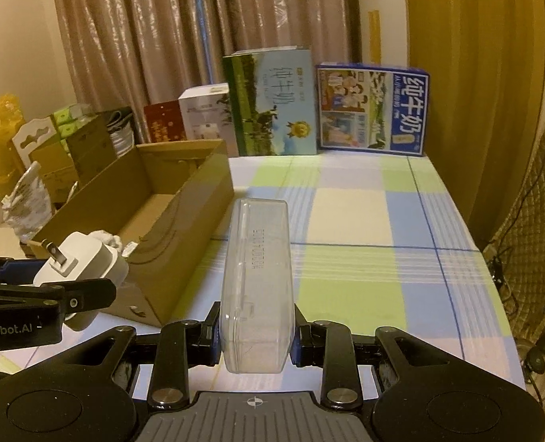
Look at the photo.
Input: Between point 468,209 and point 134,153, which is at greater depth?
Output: point 468,209
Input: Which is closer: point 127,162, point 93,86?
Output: point 127,162
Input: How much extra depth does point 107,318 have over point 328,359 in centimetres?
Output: 30.9
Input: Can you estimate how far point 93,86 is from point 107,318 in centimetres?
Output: 193.6
